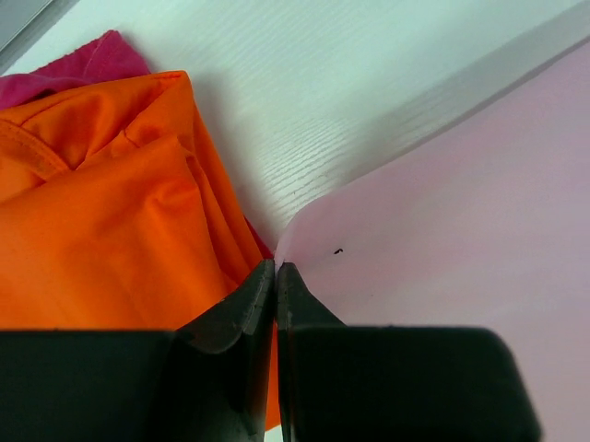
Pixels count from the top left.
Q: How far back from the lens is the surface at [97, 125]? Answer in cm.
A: 17.0 cm
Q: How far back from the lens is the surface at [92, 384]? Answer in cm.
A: 3.1 cm
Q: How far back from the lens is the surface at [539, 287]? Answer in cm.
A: 19.6 cm
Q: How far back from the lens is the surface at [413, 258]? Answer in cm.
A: 20.3 cm
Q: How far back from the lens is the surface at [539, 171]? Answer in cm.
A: 18.2 cm
